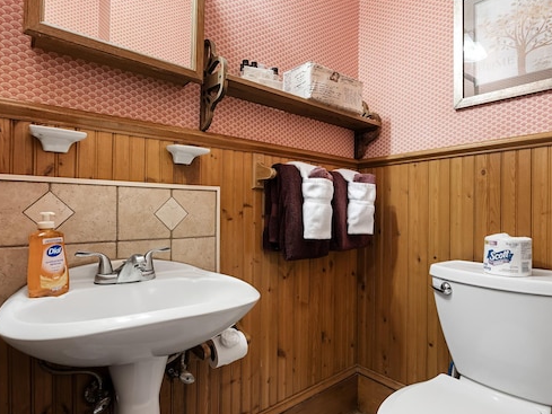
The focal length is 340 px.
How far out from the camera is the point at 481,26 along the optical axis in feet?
4.42

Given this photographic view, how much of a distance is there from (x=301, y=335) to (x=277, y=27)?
4.34ft

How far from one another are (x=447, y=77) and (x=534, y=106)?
13.8 inches

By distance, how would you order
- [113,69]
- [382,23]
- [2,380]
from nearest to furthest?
[2,380] → [113,69] → [382,23]

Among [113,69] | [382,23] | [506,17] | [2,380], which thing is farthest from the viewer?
[382,23]

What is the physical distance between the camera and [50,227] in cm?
82

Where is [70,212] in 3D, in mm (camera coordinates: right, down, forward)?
(-559, 16, 920)

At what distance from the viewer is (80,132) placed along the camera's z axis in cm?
90

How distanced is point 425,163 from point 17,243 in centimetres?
147

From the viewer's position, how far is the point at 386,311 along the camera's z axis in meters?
1.59

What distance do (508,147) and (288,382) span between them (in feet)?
4.12

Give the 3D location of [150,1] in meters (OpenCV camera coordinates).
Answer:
(-0.38, -0.62, 1.04)

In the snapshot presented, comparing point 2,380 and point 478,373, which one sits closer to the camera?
point 2,380

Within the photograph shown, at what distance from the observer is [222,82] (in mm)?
1083

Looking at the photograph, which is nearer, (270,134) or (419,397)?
(419,397)

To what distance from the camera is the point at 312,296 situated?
4.93ft

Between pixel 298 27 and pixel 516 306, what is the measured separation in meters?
1.36

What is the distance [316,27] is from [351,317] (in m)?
1.41

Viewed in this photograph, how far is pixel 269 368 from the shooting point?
1.35 m

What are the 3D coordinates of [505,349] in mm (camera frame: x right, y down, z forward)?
(696, 433, 1030)

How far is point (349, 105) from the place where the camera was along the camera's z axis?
148 centimetres

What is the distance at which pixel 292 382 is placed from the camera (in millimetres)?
1430

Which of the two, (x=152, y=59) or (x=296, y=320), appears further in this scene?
(x=296, y=320)
